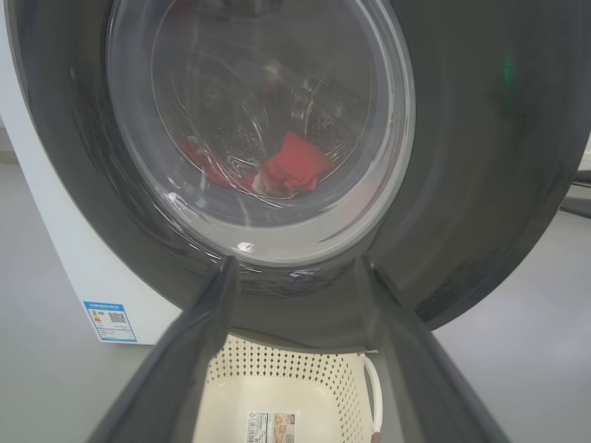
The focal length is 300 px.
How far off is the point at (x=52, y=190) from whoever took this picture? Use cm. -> 37.7 cm
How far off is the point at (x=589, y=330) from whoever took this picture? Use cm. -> 70.2 cm
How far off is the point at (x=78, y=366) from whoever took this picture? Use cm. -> 55.9 cm
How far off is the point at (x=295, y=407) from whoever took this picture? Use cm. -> 52.2 cm
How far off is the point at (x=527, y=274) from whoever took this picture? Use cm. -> 85.9 cm
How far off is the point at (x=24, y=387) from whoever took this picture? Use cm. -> 51.5 cm
